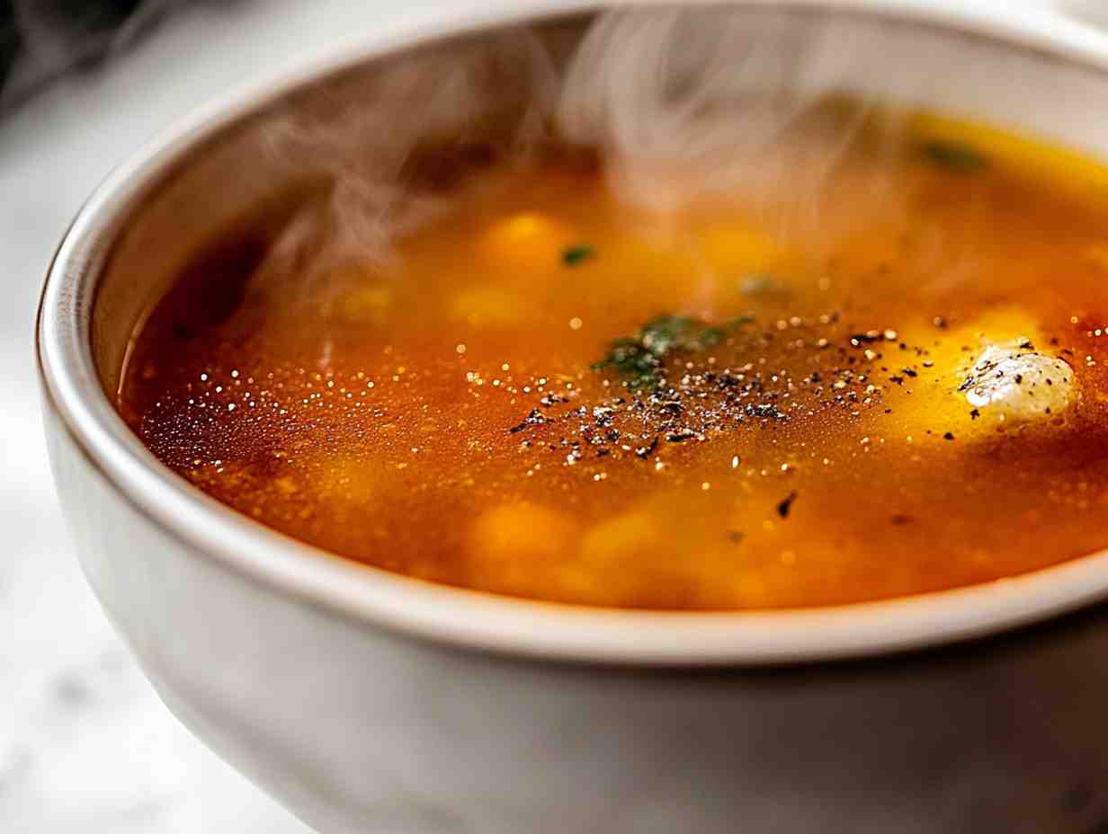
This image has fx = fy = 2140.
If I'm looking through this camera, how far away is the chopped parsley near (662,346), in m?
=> ~0.248 m.
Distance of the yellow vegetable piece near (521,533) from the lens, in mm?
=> ~214 mm.
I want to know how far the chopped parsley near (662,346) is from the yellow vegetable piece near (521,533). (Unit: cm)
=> ~4.2 cm.
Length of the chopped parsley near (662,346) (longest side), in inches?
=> ~0.8 in.
